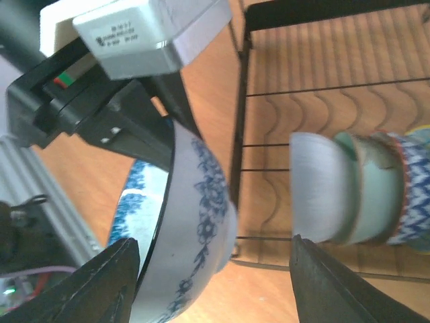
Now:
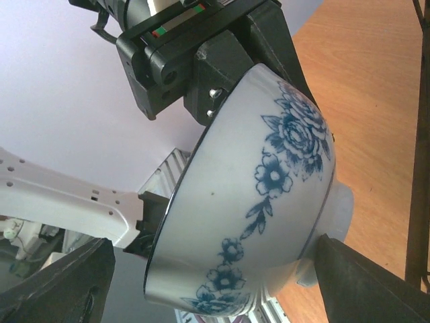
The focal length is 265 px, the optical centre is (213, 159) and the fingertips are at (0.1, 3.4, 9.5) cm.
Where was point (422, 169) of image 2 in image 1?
[236, 165]
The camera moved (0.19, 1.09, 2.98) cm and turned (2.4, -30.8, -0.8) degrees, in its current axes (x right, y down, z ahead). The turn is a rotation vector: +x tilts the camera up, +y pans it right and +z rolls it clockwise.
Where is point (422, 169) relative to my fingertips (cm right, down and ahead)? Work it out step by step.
Match in image 1: (236, 165)
Lens distortion: small, but the point shifts too little to triangulate reliably
Depth by eye ≈ 24.8 cm
Right of the camera ≈ 19.9 cm
Down from the camera ≈ 0.9 cm
From the fingertips = (right, down, depth) − fingertips = (19.9, 0.9, 24.8) − (0.1, 3.4, 9.5) = (19.8, -2.5, 15.3) cm
Would the fingertips close on that exact spot? no
